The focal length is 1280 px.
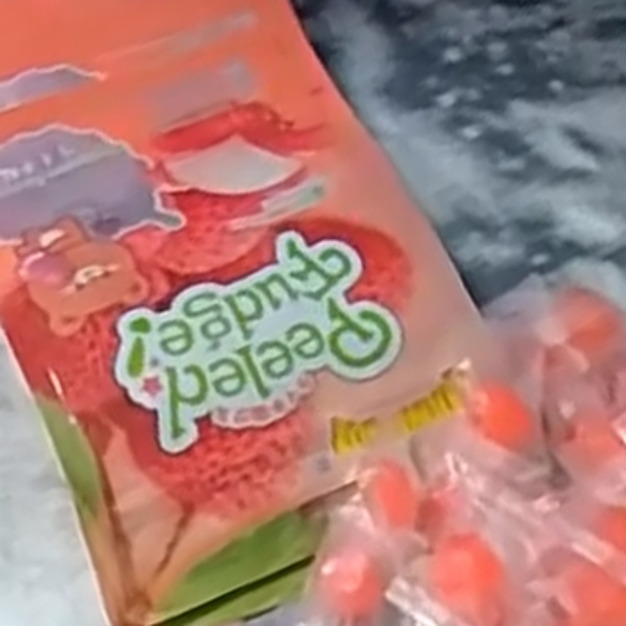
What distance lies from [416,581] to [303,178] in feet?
0.526

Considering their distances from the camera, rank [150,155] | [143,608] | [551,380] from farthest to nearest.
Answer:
[150,155] > [551,380] > [143,608]

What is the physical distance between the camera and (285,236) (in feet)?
1.533

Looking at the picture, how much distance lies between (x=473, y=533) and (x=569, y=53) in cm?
28.2

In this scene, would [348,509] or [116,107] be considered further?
[116,107]

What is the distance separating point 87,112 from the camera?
0.510m

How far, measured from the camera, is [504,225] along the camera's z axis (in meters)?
0.531

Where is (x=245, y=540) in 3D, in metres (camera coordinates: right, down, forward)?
(-0.022, 0.073, 0.417)

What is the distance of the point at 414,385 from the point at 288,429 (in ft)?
0.154

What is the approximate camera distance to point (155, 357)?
0.433 m

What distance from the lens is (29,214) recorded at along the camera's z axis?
47.2 cm

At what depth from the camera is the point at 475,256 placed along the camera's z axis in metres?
0.521

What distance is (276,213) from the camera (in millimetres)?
474

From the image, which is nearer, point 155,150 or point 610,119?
point 155,150

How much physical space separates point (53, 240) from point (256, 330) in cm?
8.4

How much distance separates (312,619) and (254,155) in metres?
0.180

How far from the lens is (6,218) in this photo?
1.557ft

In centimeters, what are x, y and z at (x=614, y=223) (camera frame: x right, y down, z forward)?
(12.3, -3.7, 53.5)

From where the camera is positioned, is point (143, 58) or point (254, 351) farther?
point (143, 58)

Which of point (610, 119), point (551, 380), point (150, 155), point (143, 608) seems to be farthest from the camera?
point (610, 119)

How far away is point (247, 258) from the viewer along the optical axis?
0.460m

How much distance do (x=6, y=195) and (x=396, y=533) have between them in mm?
196

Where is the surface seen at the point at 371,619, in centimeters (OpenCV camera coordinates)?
(1.8, 9.6, 40.9)
